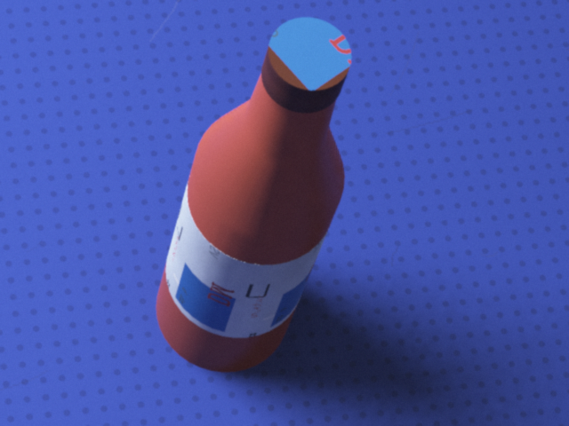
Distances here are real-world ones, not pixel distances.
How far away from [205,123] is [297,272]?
15.6 centimetres

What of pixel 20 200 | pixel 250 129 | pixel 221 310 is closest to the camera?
pixel 250 129

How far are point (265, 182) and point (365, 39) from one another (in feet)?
0.808

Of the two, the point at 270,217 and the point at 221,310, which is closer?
the point at 270,217

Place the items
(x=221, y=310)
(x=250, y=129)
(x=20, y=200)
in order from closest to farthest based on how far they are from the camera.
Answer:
(x=250, y=129), (x=221, y=310), (x=20, y=200)

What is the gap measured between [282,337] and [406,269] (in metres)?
0.073

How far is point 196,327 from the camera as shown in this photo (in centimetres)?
93.7

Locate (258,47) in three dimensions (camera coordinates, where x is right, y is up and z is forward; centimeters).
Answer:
(-1.3, 7.9, 104.7)

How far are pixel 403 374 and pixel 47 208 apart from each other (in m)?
0.177

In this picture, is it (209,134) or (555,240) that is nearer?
(209,134)

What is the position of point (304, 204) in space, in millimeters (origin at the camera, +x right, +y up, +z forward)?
(8, 3, 840)

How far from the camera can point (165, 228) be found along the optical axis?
0.997m

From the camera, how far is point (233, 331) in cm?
93.0

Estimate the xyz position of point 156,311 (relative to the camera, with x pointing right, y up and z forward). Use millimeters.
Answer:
(-57, -44, 977)

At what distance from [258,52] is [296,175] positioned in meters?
0.229

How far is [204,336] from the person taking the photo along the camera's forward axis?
94.1 cm

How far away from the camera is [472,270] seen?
3.324ft

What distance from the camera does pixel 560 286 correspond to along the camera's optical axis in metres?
1.017

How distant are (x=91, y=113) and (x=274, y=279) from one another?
6.87 inches

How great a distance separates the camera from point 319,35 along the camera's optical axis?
0.783 meters

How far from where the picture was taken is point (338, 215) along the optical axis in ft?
3.329

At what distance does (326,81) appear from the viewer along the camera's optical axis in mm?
776
